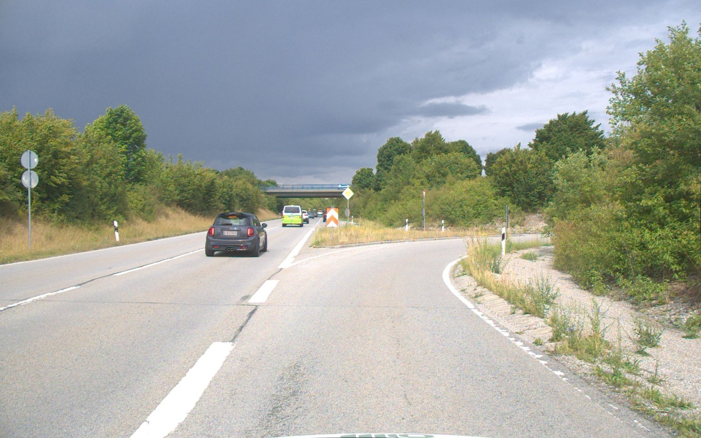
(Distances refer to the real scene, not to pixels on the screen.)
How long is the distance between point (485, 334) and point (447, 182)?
48.6 meters

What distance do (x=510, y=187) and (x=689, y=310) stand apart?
40.1m

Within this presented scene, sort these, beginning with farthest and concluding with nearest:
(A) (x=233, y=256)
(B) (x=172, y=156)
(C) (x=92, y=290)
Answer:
1. (B) (x=172, y=156)
2. (A) (x=233, y=256)
3. (C) (x=92, y=290)

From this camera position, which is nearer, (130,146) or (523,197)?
(130,146)

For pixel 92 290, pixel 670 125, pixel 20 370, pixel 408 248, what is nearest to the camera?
pixel 20 370

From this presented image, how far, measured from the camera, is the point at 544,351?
6.58m

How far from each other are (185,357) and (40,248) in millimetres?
17084

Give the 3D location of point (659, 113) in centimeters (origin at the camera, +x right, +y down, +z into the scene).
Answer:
(662, -212, 1288)

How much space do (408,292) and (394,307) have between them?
1.91 m

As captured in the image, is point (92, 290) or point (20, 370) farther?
point (92, 290)

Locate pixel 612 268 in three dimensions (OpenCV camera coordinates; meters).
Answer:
(5.58, 1.10, 12.84)

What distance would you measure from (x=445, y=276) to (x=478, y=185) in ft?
124

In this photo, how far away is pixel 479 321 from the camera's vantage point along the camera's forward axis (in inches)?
327

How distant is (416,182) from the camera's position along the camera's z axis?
6021cm

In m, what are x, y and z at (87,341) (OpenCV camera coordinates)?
(-3.13, 1.40, 6.88)

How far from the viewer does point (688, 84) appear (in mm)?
11771

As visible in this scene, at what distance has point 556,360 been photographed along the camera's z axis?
6116mm

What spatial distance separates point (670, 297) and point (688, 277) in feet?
1.90

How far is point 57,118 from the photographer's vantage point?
31.5m

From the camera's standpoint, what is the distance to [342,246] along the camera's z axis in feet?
80.3

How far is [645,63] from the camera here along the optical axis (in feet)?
45.0

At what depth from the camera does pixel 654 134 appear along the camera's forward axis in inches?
506

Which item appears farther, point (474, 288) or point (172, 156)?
point (172, 156)
